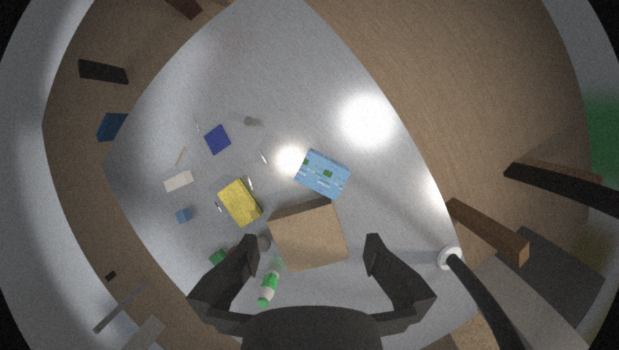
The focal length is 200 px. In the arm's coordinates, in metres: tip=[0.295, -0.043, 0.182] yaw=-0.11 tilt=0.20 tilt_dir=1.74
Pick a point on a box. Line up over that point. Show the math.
Box: at (323, 174)
Spot straight below the gripper: (318, 174)
Gap right in the image ≈ 0.009 m
Gap up in the image ≈ -0.001 m
Image right, in the arm's axes = (cos(yaw), sin(yaw)) = (cos(-0.11), sin(-0.11)) = (0.994, -0.110)
Image up, in the arm's axes = (-sin(yaw), cos(yaw)) = (0.110, 0.994)
Move = gap right × image right + gap up × image up = 0.009 × (0.994, -0.110) + (-0.001) × (0.110, 0.994) = (0.009, -0.002) m
Goal = tip + move = (0.295, -0.043) + (0.009, -0.002) = (0.304, -0.045) m
Distance to move = √(0.009² + (-0.002)²) = 0.009 m
Lined up before moving (within 0.02 m)? 0.009 < 0.02, so yes
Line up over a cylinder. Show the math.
Cylinder: at (251, 121)
Spot straight below the gripper: (318, 174)
Gap right in the image ≈ -0.152 m
Gap up in the image ≈ 0.114 m
Image right, in the arm's axes = (cos(yaw), sin(yaw)) = (cos(-0.11), sin(-0.11)) = (0.994, -0.110)
Image up, in the arm's axes = (-sin(yaw), cos(yaw)) = (0.110, 0.994)
Move = gap right × image right + gap up × image up = -0.152 × (0.994, -0.110) + 0.114 × (0.110, 0.994) = (-0.139, 0.130) m
Goal = tip + move = (0.295, -0.043) + (-0.139, 0.130) = (0.156, 0.087) m
Distance to move = √((-0.139)² + 0.130²) = 0.190 m
Lined up before moving (within 0.02 m)? 0.190 ≥ 0.02, so no
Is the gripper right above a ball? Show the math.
Ball: at (263, 243)
Spot straight below the gripper: (318, 174)
Gap right in the image ≈ -0.141 m
Gap up in the image ≈ -0.191 m
Image right, in the arm's axes = (cos(yaw), sin(yaw)) = (cos(-0.11), sin(-0.11)) = (0.994, -0.110)
Image up, in the arm's axes = (-sin(yaw), cos(yaw)) = (0.110, 0.994)
Move = gap right × image right + gap up × image up = -0.141 × (0.994, -0.110) + (-0.191) × (0.110, 0.994) = (-0.161, -0.174) m
Goal = tip + move = (0.295, -0.043) + (-0.161, -0.174) = (0.134, -0.217) m
Distance to move = √((-0.161)² + (-0.174)²) = 0.237 m
Lined up (within 0.02 m)? 0.237 ≥ 0.02, so no
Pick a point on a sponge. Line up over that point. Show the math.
Sponge: at (240, 203)
Spot straight below the gripper: (318, 174)
Gap right in the image ≈ -0.197 m
Gap up in the image ≈ -0.085 m
Image right, in the arm's axes = (cos(yaw), sin(yaw)) = (cos(-0.11), sin(-0.11)) = (0.994, -0.110)
Image up, in the arm's axes = (-sin(yaw), cos(yaw)) = (0.110, 0.994)
Move = gap right × image right + gap up × image up = -0.197 × (0.994, -0.110) + (-0.085) × (0.110, 0.994) = (-0.205, -0.063) m
Goal = tip + move = (0.295, -0.043) + (-0.205, -0.063) = (0.090, -0.106) m
Distance to move = √((-0.205)² + (-0.063)²) = 0.214 m
Lined up before moving (within 0.02 m)? 0.214 ≥ 0.02, so no
